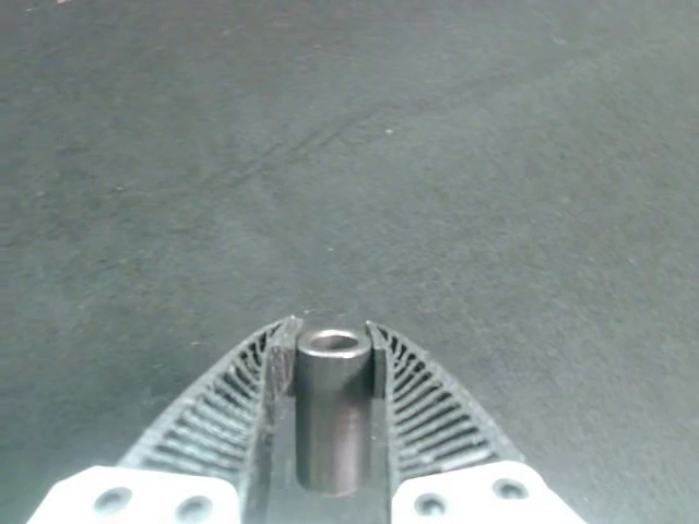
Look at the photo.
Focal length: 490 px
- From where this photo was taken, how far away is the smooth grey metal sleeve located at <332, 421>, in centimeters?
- 12.2 cm
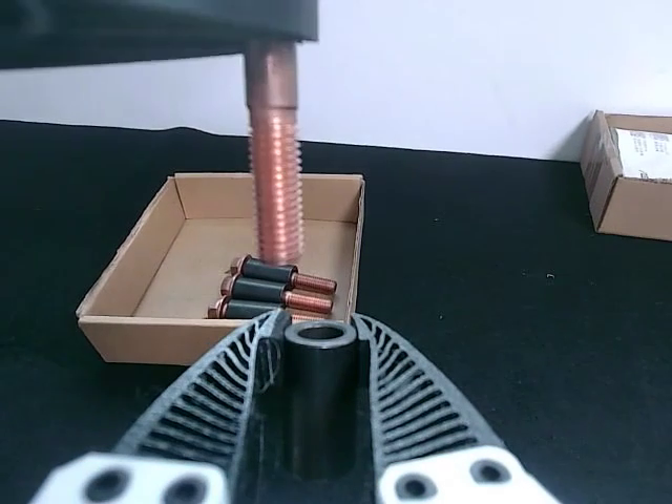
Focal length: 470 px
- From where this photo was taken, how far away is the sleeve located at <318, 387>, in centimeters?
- 11.7 cm
